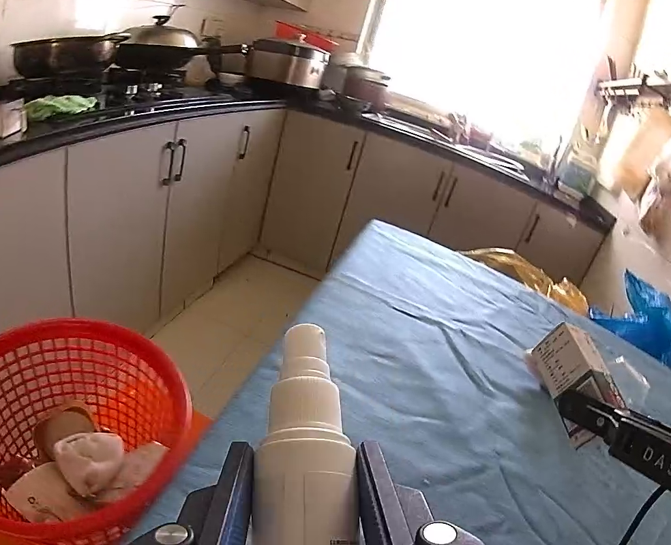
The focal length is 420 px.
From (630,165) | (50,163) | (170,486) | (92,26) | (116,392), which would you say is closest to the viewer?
(170,486)

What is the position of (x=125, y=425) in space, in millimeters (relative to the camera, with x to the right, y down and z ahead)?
(-198, 139, 340)

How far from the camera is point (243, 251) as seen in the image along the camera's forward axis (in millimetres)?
1863

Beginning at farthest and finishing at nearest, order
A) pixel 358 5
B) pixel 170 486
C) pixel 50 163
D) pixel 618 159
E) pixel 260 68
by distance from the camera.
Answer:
1. pixel 358 5
2. pixel 260 68
3. pixel 618 159
4. pixel 50 163
5. pixel 170 486

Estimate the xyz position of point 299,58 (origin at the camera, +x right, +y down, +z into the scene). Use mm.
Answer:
(-134, -906, 1591)

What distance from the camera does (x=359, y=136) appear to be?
5.488ft

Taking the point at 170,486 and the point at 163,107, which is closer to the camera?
the point at 170,486

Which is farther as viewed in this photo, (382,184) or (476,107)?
(476,107)

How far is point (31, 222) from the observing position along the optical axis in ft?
2.197

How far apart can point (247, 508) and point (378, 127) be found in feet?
5.572

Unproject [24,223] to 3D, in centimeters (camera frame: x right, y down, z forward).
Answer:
(-59.6, -12.4, 65.1)

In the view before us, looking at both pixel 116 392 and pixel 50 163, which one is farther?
pixel 50 163

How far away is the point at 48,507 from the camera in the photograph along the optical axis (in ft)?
0.764

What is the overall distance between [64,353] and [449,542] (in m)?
0.367

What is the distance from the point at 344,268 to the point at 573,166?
1.802 m

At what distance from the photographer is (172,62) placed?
3.824 feet

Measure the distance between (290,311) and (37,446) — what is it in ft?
4.669

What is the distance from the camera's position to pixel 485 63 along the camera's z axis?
6.309ft

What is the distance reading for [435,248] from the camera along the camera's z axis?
71.5 cm

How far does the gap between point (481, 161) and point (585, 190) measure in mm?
691

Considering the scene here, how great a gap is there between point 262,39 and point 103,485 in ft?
5.843

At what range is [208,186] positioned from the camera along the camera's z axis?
134.4 cm

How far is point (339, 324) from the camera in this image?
16.77 inches
